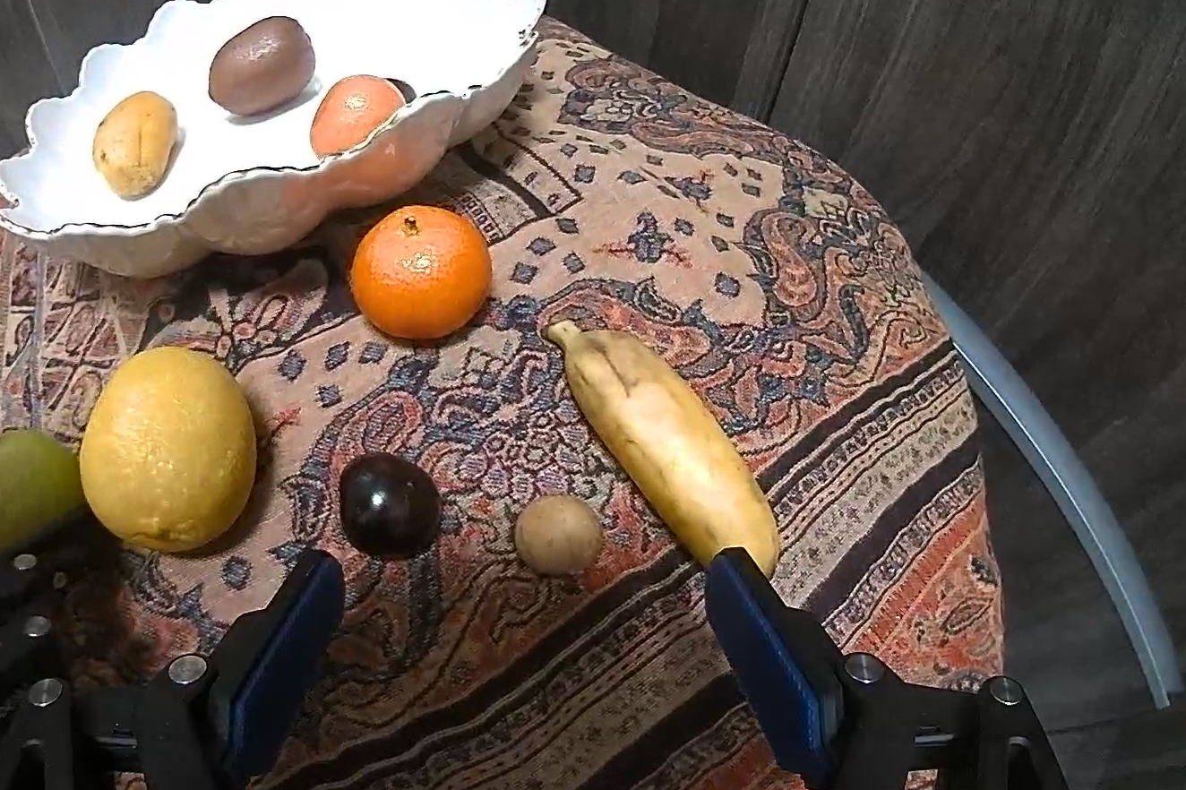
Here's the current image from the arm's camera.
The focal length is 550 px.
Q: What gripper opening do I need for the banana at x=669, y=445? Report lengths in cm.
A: 2.9 cm
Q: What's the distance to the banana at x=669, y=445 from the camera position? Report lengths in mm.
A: 145 mm
